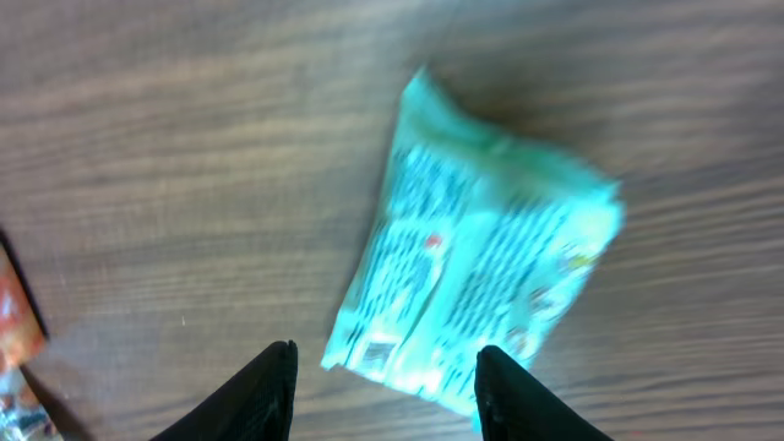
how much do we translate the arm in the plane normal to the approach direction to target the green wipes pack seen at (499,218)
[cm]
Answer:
3.6 centimetres to the right, 1.8 centimetres up.
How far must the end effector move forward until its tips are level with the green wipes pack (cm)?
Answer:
About 4.5 centimetres.
